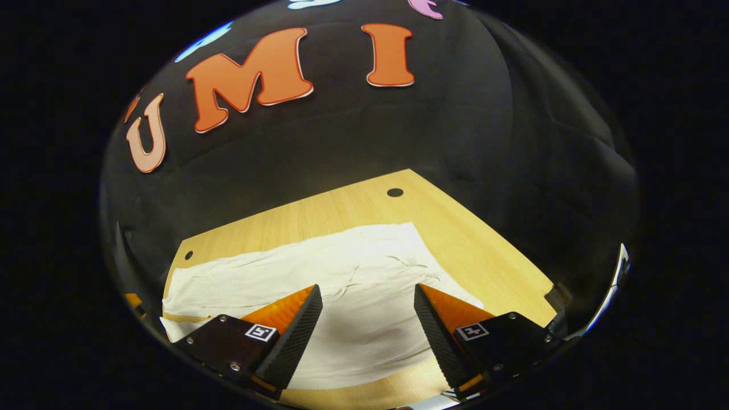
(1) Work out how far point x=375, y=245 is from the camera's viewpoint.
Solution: 15.9 inches
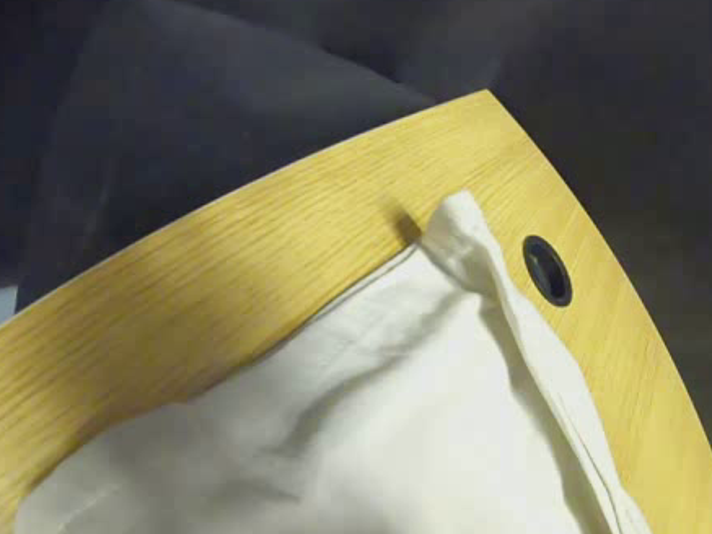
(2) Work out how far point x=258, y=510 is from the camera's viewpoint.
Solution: 5.1 inches
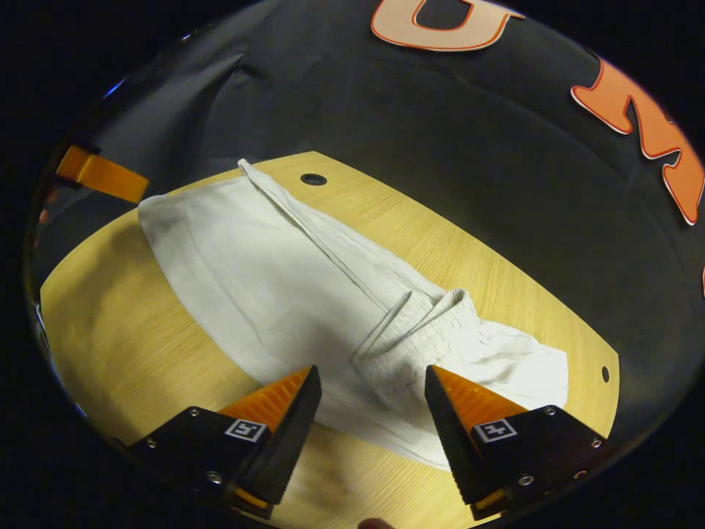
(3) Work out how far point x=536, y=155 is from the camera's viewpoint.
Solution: 10.6 inches
